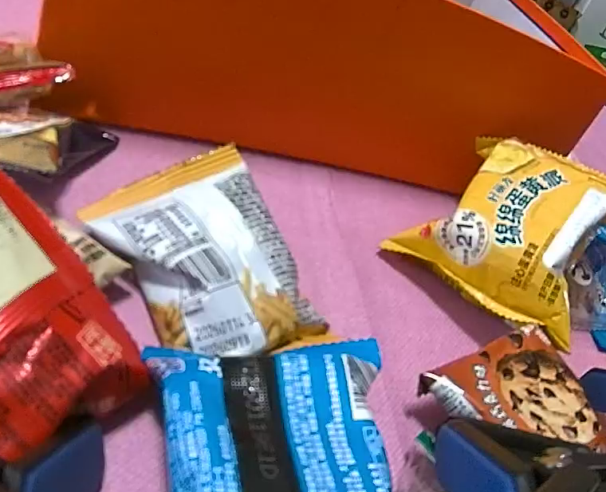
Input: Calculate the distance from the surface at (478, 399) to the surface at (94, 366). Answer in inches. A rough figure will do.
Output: Roughly 5 in.
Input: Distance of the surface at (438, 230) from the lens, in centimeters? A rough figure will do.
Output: 25 cm.
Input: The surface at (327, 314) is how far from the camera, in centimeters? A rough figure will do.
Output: That's 22 cm.
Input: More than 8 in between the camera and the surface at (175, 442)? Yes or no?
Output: no
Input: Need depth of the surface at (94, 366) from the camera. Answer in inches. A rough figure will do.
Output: The surface at (94, 366) sits about 5 in away.
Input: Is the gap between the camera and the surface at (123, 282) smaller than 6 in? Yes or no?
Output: no
